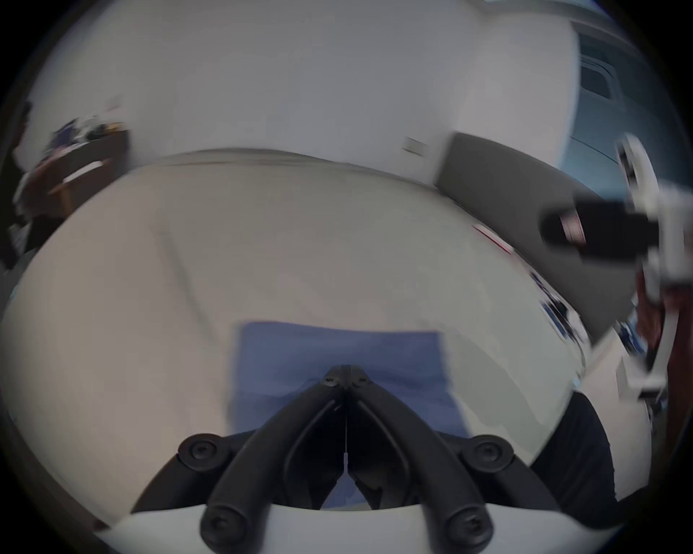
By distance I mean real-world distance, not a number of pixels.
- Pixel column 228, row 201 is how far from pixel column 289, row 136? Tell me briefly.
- ~85.7 cm
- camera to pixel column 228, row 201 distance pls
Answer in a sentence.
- It's 45.7 cm away.
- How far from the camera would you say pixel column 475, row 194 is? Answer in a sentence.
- I'd estimate 106.6 cm.
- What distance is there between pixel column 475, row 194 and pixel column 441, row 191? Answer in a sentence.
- It's about 32.4 cm.
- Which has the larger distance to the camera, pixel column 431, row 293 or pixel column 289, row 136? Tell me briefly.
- Pixel column 289, row 136, I'd say.
